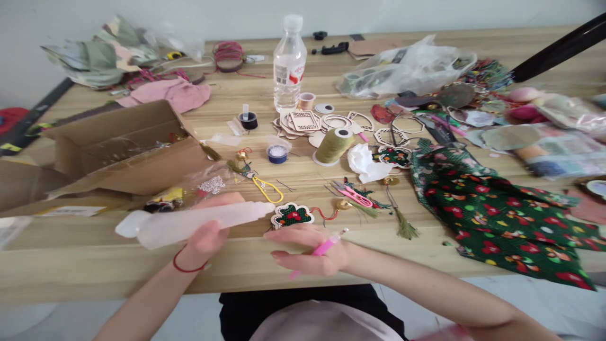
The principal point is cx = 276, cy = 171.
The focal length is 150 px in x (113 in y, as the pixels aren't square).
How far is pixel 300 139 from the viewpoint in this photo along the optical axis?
382 millimetres

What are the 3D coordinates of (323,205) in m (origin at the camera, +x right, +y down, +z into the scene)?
(0.097, 0.093, 0.302)

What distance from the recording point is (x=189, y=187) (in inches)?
12.83

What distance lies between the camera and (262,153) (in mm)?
370

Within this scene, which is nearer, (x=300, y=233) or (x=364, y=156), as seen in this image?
(x=300, y=233)

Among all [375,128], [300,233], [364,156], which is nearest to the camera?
[300,233]

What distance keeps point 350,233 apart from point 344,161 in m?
0.200

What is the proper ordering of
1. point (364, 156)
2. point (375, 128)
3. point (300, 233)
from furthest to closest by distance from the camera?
point (375, 128), point (364, 156), point (300, 233)

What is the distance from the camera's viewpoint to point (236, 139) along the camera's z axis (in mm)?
391

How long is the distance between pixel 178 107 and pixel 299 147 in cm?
38.5

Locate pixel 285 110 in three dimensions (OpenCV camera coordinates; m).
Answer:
(0.026, -0.212, 0.386)

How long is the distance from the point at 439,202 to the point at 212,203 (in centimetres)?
40.7

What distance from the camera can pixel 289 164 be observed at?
353mm

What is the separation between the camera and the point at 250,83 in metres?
0.515

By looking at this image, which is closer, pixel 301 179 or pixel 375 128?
pixel 301 179

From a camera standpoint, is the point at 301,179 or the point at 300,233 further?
the point at 301,179

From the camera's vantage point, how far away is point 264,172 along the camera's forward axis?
34.3 cm

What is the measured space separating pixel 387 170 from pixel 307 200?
185 mm

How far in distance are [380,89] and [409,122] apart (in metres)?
0.165

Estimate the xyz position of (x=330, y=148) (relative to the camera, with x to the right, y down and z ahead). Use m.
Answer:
(0.104, -0.060, 0.284)

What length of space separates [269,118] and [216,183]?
284 mm

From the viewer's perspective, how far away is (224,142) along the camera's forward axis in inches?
15.24

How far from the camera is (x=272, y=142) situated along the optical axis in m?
0.302
